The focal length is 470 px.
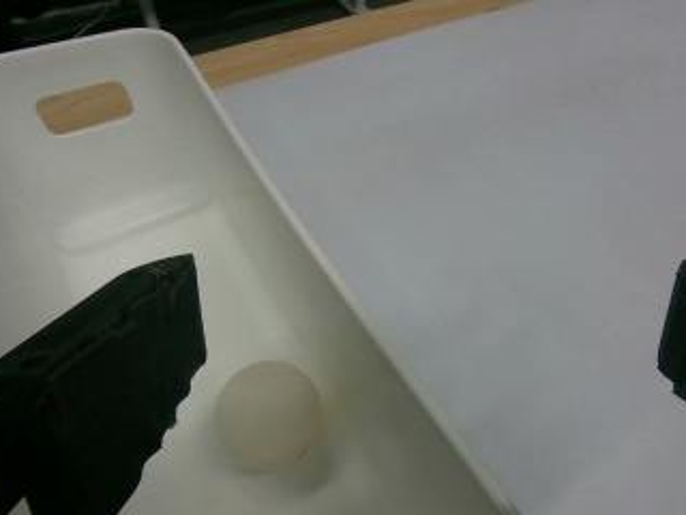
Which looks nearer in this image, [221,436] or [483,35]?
[221,436]

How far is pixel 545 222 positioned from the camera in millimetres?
272

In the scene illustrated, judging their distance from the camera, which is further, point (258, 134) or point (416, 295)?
point (258, 134)

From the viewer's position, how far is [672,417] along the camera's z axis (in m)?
0.194

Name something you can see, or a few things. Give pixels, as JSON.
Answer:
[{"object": "ball", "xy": [266, 415]}]

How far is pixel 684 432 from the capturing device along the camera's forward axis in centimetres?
19.0

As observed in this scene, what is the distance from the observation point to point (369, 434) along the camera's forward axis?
0.601 feet

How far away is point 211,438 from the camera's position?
0.200m

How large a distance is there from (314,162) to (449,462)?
0.238m

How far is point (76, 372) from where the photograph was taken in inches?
2.40

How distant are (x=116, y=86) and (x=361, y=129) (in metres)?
0.228

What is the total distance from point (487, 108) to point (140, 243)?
0.848 ft

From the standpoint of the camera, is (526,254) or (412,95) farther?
(412,95)

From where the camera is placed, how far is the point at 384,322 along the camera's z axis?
0.232 meters

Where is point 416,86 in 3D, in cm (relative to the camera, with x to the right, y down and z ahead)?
(6.0, -13.6, 36.7)

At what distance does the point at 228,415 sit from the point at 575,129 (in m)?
0.301

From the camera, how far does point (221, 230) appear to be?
0.274m

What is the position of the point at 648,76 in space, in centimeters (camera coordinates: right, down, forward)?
(26.2, -15.6, 37.3)
